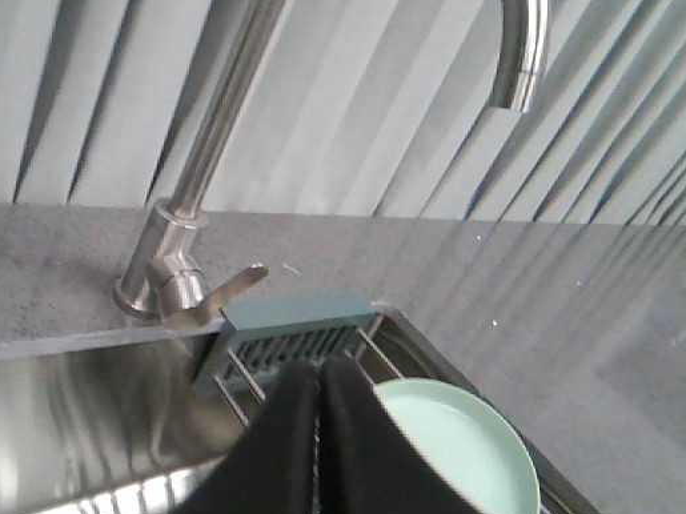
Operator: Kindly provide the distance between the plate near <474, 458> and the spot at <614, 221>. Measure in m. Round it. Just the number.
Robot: 1.0
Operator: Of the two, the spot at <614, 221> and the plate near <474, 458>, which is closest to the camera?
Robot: plate near <474, 458>
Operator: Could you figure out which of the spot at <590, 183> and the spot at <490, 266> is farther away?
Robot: spot at <590, 183>
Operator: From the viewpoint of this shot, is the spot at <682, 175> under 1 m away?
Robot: no
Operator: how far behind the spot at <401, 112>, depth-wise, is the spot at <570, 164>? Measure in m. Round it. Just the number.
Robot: 0.4
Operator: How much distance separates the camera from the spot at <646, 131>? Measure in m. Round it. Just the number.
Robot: 1.2
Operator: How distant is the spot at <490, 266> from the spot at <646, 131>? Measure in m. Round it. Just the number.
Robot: 0.5
